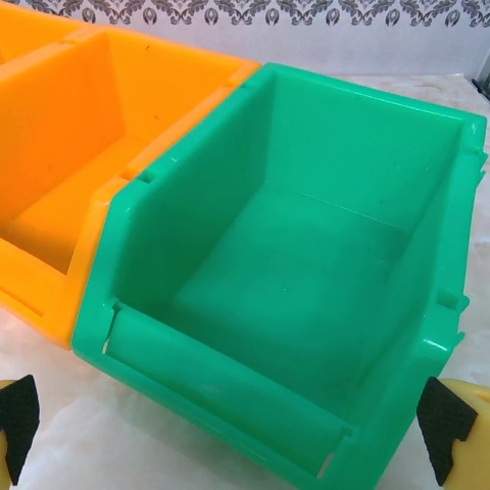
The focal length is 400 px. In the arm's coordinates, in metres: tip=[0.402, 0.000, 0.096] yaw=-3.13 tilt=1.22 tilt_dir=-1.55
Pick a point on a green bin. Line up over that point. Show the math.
Green bin: at (357, 153)
Spot straight below the gripper: below the picture
Gap right in the picture ≈ 0.077 m
Gap up in the picture ≈ 0.162 m
Picture right, in the arm's axes = (cos(yaw), sin(yaw)) = (cos(-3.13), sin(-3.13)) = (-1.000, -0.012)
Picture up, in the arm's axes = (-sin(yaw), cos(yaw)) = (0.012, -1.000)
Move = gap right × picture right + gap up × picture up = 0.077 × (-1.000, -0.012) + 0.162 × (0.012, -1.000) = (-0.075, -0.163) m
Target = tip + move = (0.402, 0.000) + (-0.075, -0.163) = (0.327, -0.163) m
Distance to move = √((-0.075)² + (-0.163)²) = 0.179 m
Lined up to begin with (within 0.02 m)? 0.179 ≥ 0.02, so no
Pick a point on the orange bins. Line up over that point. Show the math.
Orange bins: at (32, 153)
Spot straight below the gripper: below the picture
Gap right in the picture ≈ -0.118 m
Gap up in the picture ≈ 0.173 m
Picture right, in the arm's axes = (cos(yaw), sin(yaw)) = (cos(-3.13), sin(-3.13)) = (-1.000, -0.012)
Picture up, in the arm's axes = (-sin(yaw), cos(yaw)) = (0.012, -1.000)
Move = gap right × picture right + gap up × picture up = -0.118 × (-1.000, -0.012) + 0.173 × (0.012, -1.000) = (0.120, -0.172) m
Target = tip + move = (0.402, 0.000) + (0.120, -0.172) = (0.522, -0.172) m
Distance to move = √(0.120² + (-0.172)²) = 0.210 m
Lined up to begin with (within 0.02 m)? 0.210 ≥ 0.02, so no
